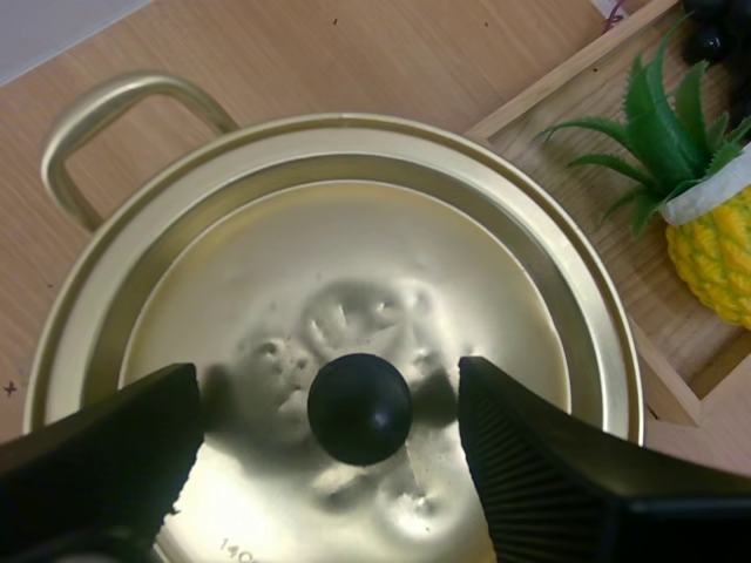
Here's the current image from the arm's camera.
> I want the one farther from the camera, the lid or the black knob.
The lid.
> is the black knob thinner than 3.8 centimeters across
True or false?
True.
> So how far is the lid at (353, 246) from the black knob at (360, 408)? Round it.
5 centimeters.
